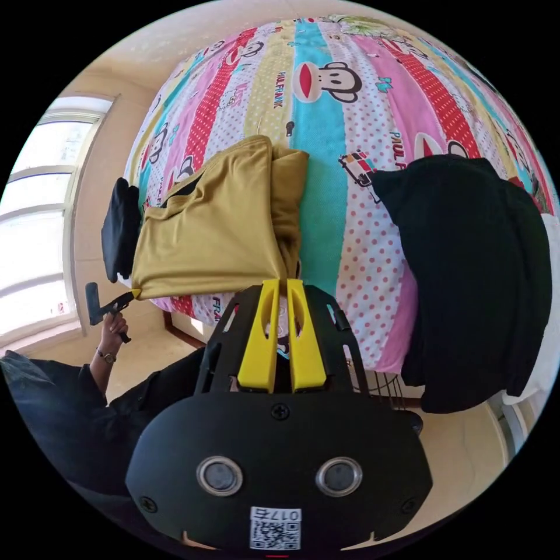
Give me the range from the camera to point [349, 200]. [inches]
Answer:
Approximately 8.0in.
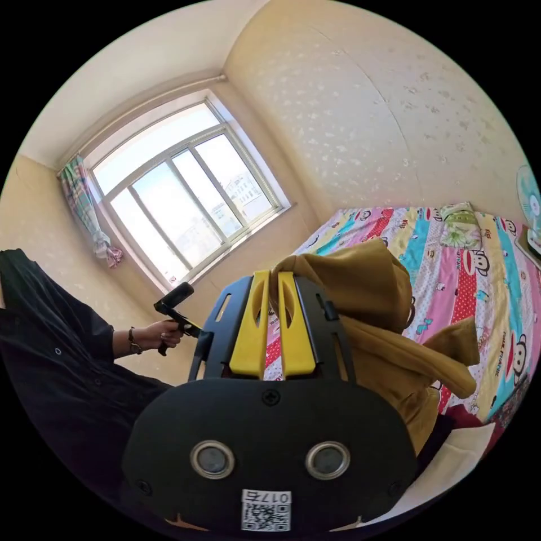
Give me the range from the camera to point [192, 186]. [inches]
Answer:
Approximately 50.6in.
